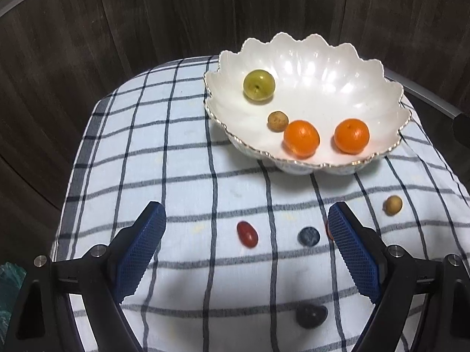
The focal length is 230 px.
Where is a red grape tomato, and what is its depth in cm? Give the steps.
Pixel: (247, 234)
Endpoints: (240, 220), (254, 248)
Size in pixels = √((254 − 240)² + (248 − 220)²) = 31 px
Real size ≈ 3.1 cm
Depth = focal length × real size / size in pixels = 230 × 3.1 / 31 = 23.0 cm
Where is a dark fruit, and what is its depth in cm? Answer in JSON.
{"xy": [311, 316], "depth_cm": 14.9}
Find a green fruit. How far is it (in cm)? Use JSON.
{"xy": [258, 85], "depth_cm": 32.3}
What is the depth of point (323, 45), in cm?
36.8
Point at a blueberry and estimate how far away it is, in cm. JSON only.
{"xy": [308, 236], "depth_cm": 20.8}
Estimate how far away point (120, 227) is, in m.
0.225
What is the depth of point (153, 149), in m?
0.300
